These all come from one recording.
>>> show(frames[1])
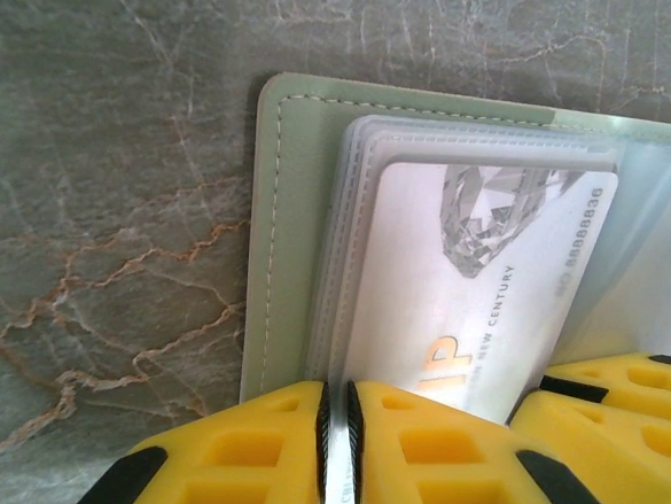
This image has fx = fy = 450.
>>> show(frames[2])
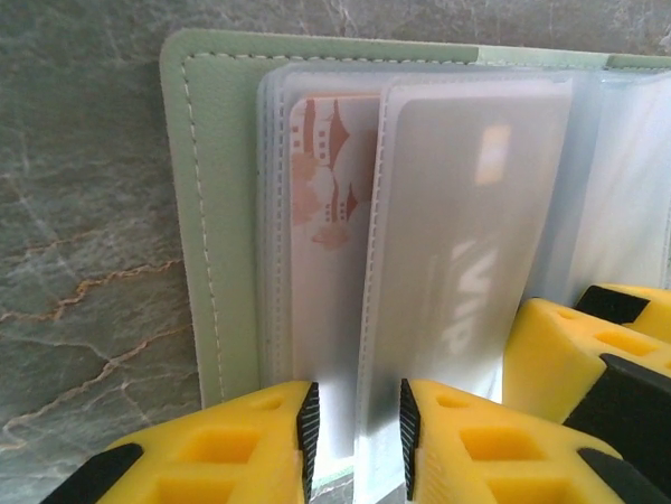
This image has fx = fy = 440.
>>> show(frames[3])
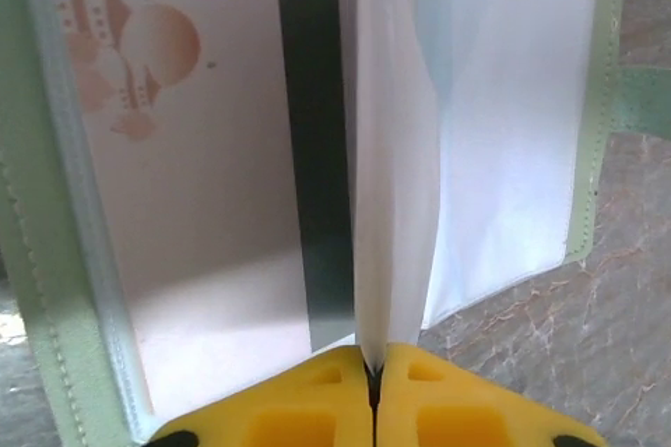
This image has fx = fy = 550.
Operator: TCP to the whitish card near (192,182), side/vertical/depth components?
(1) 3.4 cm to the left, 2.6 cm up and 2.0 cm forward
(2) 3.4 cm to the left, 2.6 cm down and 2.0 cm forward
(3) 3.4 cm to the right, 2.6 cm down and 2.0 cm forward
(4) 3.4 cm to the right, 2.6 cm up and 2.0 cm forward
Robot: 1
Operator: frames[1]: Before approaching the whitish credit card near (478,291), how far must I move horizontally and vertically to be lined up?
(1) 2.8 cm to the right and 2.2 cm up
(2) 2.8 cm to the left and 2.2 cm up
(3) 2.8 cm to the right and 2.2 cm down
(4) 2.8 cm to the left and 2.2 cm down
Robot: 1
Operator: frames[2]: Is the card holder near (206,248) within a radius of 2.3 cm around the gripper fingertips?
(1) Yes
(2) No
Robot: 2
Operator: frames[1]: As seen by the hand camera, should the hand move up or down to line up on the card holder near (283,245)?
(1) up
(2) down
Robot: 1
